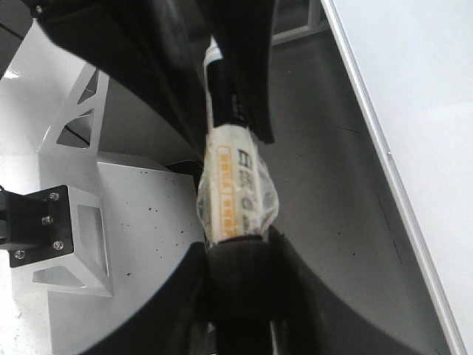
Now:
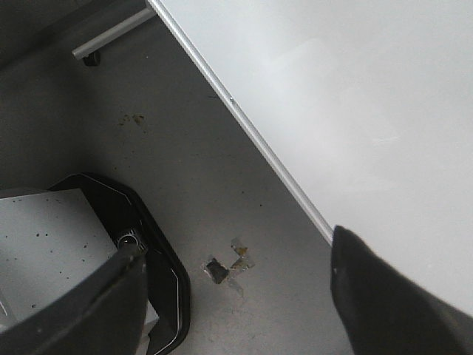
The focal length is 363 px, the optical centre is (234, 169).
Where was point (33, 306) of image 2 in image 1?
[128, 274]
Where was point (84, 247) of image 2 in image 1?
[181, 232]
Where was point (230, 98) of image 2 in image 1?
[388, 153]
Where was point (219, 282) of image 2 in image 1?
hidden
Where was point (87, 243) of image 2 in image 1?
[184, 229]
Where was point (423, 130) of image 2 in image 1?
out of view
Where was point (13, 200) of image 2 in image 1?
[141, 170]
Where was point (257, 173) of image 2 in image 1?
[361, 220]
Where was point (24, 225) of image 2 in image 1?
[142, 197]
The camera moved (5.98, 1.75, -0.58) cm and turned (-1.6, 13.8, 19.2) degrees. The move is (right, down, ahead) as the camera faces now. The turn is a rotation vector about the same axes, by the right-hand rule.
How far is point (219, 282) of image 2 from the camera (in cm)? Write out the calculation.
In image 1: hidden, so can't triangulate
Depth by eye ≈ 105.0 cm
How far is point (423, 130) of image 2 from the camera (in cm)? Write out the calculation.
In image 1: out of view, so can't triangulate
Depth by eye ≈ 30.6 cm
